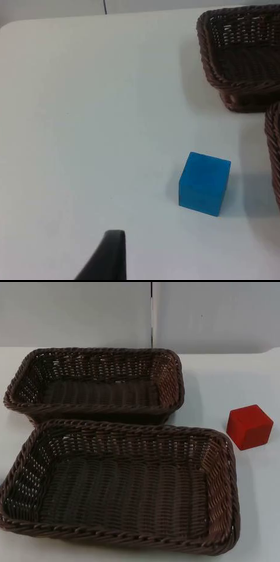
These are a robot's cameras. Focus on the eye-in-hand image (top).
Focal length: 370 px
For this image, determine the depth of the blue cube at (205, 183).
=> Around 413 millimetres.
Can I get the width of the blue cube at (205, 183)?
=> Around 52 millimetres.
